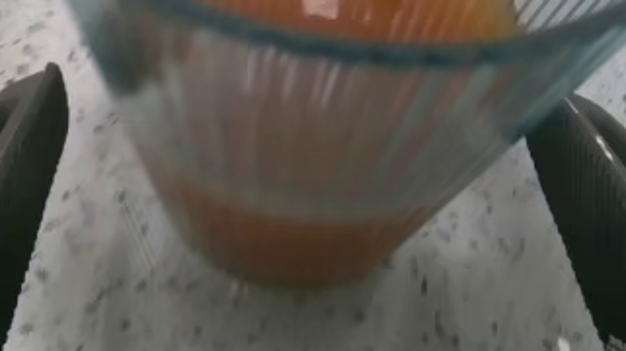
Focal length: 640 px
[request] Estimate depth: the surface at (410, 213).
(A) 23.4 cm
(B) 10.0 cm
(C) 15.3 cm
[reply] (B) 10.0 cm
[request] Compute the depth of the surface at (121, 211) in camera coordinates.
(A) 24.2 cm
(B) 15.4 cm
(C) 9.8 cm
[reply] (B) 15.4 cm
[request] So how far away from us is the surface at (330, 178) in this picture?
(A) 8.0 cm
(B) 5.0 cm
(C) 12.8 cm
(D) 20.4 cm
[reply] (A) 8.0 cm
